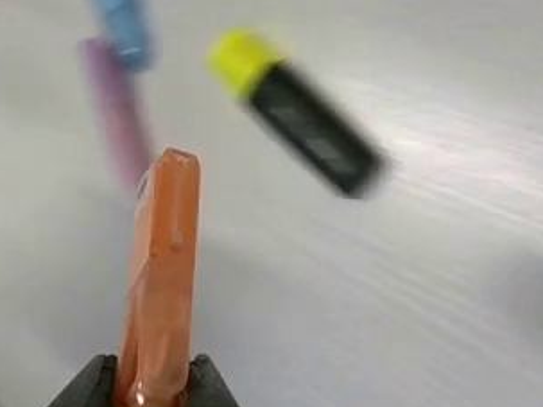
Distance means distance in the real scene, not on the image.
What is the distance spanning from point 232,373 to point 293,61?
0.159m

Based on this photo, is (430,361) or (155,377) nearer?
(155,377)

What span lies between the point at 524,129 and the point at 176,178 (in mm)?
184

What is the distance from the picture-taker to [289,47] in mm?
354

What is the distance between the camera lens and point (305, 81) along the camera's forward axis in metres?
0.348

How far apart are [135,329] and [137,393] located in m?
0.014

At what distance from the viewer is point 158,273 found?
0.137 meters

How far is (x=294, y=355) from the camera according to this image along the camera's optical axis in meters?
0.340

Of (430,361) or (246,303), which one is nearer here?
(430,361)

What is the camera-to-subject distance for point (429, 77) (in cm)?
31.5

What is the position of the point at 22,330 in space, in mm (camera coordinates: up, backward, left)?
(-85, -455, 168)

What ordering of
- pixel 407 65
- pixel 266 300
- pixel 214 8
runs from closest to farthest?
pixel 407 65, pixel 266 300, pixel 214 8

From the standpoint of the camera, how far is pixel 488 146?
0.300 metres

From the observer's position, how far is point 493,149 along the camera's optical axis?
11.76 inches

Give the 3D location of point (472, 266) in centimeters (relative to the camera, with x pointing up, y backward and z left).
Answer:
(-2.6, -29.9, -8.1)

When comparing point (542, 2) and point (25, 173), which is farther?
point (25, 173)

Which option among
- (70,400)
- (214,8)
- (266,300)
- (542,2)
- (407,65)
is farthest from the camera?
(214,8)

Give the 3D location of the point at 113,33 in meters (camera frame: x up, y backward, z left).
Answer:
(0.100, -0.418, 0.093)

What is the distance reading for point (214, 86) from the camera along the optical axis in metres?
0.378

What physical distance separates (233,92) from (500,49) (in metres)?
0.131

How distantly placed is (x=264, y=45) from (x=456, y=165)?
0.380 feet

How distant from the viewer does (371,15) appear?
332mm

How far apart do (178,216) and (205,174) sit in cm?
23.1
